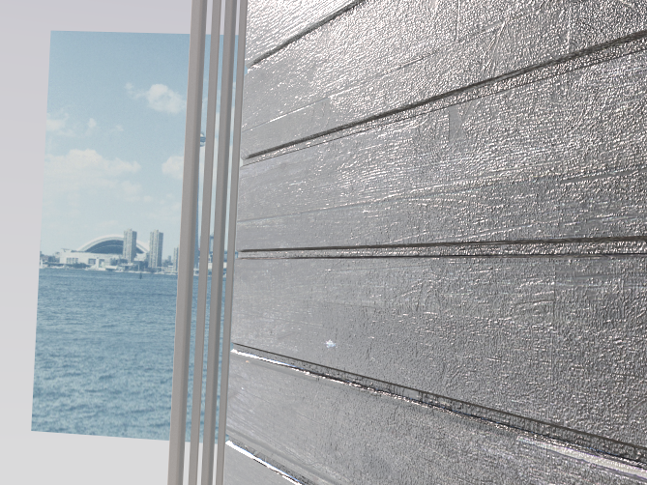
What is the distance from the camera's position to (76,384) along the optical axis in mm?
30896

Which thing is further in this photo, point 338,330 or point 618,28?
point 338,330

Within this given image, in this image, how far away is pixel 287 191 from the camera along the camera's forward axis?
1019 mm

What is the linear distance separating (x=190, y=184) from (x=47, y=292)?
31177 millimetres

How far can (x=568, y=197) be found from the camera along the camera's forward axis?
1.91 ft

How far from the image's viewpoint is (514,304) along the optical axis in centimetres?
63

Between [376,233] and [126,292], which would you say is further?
[126,292]

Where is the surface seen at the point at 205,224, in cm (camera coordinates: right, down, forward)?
(-22, -3, 163)

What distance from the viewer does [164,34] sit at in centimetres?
3129

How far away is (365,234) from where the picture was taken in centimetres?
84

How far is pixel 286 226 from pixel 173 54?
31.4 meters

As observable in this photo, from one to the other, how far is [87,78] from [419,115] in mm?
32402

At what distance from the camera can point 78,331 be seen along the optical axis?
31.0 metres

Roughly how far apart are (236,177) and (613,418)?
120cm

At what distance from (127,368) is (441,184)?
31.3m

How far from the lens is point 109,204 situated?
31.1 m

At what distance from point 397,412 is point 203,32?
3.63 ft

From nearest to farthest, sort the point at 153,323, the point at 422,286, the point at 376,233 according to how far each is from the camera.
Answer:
the point at 422,286
the point at 376,233
the point at 153,323

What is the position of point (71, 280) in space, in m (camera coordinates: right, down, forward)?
(-9.22, 1.39, 31.10)

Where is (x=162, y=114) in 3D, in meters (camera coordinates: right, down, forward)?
(-5.80, -4.62, 31.13)

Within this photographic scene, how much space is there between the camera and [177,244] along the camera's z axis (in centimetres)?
3087

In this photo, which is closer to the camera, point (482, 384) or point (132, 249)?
point (482, 384)

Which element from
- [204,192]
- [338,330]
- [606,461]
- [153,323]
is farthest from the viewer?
[153,323]
